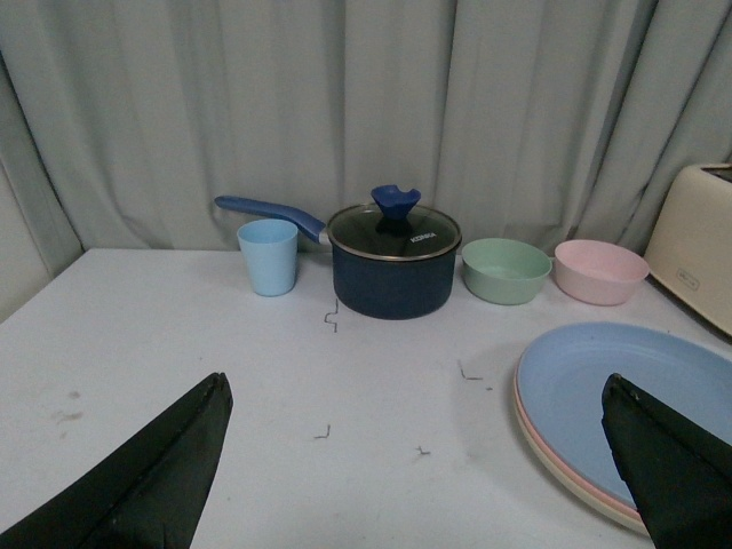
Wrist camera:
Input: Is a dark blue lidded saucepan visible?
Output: yes
